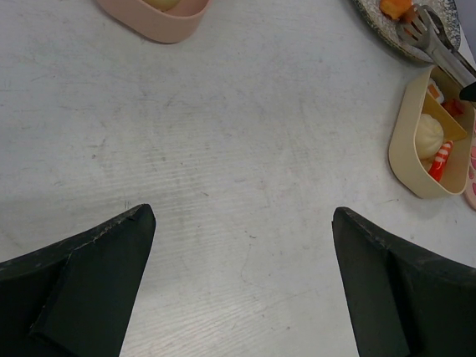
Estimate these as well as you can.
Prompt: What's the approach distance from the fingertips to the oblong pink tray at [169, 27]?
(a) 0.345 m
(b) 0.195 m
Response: b

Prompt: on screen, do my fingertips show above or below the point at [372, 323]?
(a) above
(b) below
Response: a

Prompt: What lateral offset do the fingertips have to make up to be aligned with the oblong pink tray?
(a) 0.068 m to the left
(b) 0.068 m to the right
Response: a

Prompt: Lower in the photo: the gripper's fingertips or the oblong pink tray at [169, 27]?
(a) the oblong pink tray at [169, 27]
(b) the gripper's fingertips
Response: b

